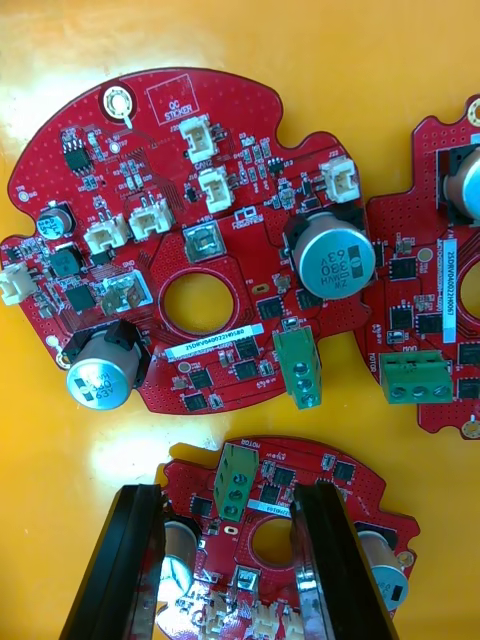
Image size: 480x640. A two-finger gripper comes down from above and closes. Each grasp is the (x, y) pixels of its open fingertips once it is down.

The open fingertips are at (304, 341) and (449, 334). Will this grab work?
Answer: No

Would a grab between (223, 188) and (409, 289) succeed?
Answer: Yes

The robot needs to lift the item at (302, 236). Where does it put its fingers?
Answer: [[239, 227], [406, 220]]

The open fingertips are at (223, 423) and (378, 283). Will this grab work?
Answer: No

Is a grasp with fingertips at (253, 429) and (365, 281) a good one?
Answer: No

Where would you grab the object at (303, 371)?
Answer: [[239, 394], [364, 325]]

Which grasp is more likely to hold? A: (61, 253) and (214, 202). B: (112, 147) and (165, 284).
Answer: B

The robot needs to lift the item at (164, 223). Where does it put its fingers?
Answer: [[106, 161], [156, 278]]

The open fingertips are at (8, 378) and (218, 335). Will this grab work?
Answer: Yes

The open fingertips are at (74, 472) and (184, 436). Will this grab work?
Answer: No

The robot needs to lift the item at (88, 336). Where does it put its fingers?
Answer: [[42, 368], [170, 317]]

